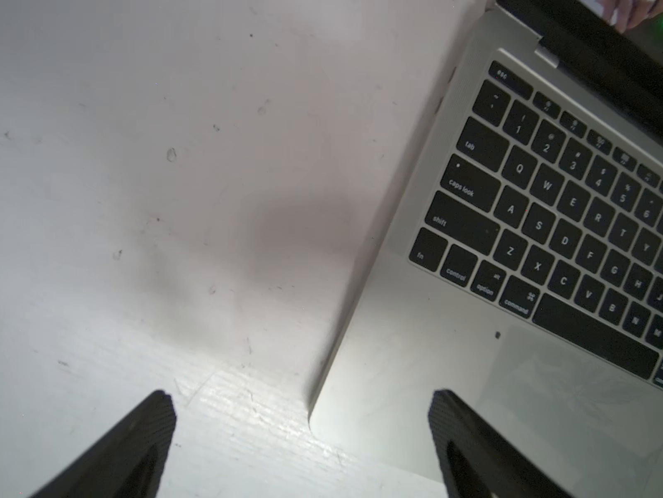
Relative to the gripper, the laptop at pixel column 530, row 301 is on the right.
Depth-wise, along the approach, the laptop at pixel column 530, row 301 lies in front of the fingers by 6 centimetres.
